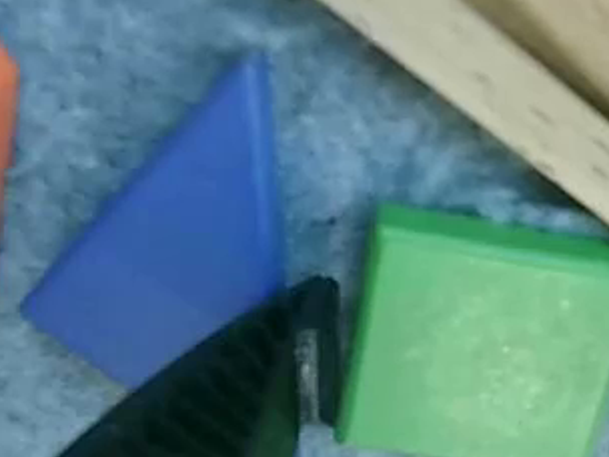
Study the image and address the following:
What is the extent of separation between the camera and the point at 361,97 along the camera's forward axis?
112 millimetres

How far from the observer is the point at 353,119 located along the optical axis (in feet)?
0.373

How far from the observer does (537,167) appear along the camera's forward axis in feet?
0.343

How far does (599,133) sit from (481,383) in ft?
0.123

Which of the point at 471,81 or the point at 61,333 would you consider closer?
the point at 471,81

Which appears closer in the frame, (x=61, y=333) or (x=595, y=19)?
(x=595, y=19)

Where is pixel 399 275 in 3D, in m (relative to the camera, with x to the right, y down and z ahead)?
(0.012, 0.006, 0.113)

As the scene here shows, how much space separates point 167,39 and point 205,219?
0.023m

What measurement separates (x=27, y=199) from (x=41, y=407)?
3.4cm

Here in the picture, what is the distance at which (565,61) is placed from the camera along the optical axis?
98mm

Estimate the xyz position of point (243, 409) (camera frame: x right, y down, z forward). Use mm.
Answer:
(-6, 19, 100)

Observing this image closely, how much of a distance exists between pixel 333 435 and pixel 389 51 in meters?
0.064

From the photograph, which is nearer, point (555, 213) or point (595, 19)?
point (595, 19)

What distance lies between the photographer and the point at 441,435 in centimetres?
12.4

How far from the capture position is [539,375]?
0.386 feet

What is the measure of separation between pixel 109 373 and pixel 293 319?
2.9 centimetres

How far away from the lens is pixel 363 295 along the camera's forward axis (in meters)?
0.116

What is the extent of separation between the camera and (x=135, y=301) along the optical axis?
0.392 feet

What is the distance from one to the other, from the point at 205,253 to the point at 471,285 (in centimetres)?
3.3

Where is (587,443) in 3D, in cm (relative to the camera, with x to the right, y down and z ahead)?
(3.8, 2.9, 12.2)

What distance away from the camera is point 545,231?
11.8cm
